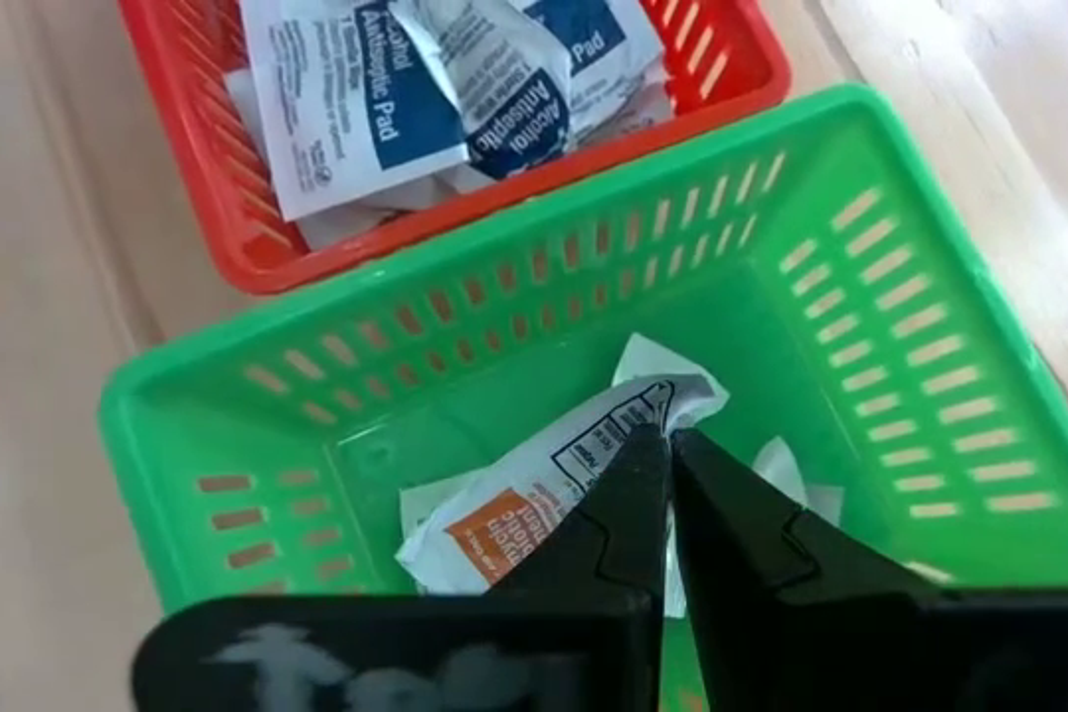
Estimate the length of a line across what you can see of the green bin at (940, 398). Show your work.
Physical span ≈ 15.6 cm
Edge pixels: (137, 358), (1023, 334)
Apparent span = √((1023 − 137)² + (358 − 334)²) = 886 px
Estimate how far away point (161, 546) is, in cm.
9.8
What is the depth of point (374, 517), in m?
0.153
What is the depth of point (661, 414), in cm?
12.3
